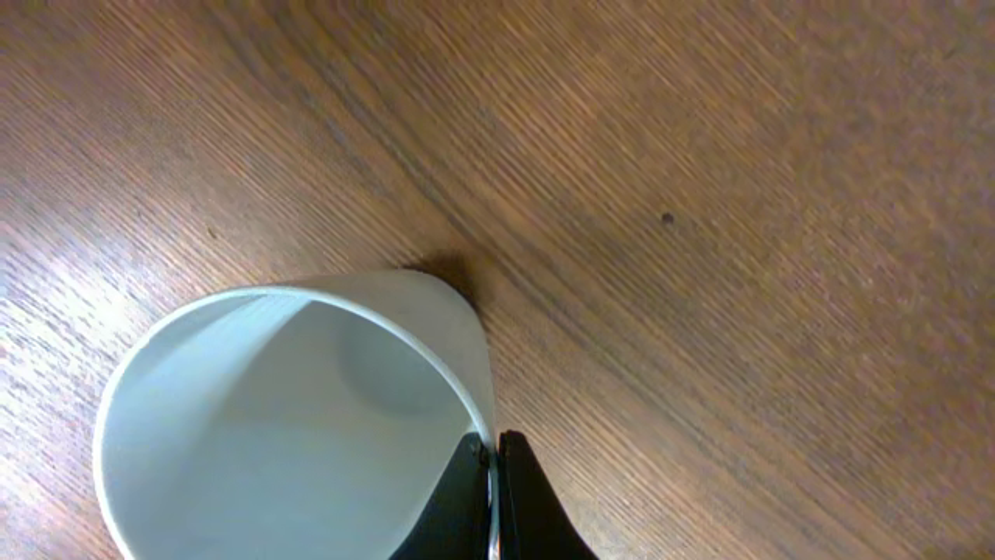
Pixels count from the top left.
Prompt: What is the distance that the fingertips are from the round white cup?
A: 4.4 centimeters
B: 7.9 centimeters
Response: B

